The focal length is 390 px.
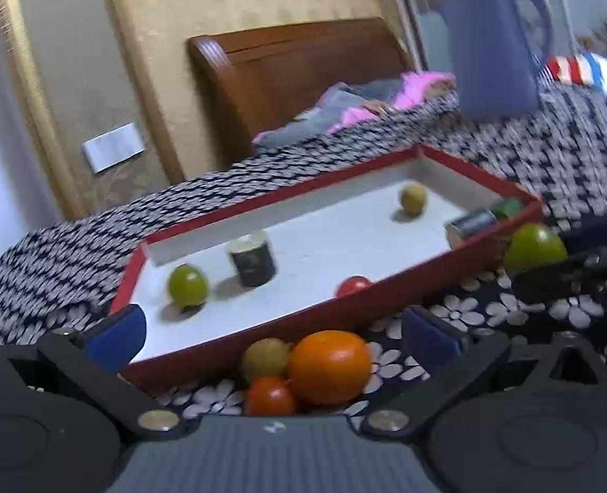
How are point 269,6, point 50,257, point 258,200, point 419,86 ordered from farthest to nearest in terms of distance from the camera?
point 419,86 > point 269,6 > point 50,257 > point 258,200

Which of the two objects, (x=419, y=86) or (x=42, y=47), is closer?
(x=42, y=47)

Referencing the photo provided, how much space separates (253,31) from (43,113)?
3.064 feet

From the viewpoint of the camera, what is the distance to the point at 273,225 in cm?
39.8

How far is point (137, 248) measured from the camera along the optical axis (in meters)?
0.36

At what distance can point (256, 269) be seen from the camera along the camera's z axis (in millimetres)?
308

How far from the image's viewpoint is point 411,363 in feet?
0.66

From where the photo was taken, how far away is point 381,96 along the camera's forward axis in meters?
1.70

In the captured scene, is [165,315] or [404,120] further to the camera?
[404,120]

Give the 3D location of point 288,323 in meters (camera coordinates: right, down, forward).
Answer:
(-0.008, 0.044, 0.222)

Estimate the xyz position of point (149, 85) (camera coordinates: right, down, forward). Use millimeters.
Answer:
(-451, -472, 1026)

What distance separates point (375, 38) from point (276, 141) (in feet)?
4.72

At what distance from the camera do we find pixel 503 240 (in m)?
0.24

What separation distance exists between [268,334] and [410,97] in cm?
162.4

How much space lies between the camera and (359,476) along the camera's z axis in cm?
5.1

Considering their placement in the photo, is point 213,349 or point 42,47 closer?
point 213,349

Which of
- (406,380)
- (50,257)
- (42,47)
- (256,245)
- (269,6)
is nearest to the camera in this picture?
(406,380)

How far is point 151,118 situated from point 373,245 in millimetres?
964

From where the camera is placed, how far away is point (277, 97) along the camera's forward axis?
1.40m

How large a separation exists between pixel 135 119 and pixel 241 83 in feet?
1.40

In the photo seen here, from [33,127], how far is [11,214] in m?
0.24

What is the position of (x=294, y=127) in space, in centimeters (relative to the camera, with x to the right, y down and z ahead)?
(-3.0, -40.9, 131.3)

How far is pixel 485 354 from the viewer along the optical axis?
8.5 cm
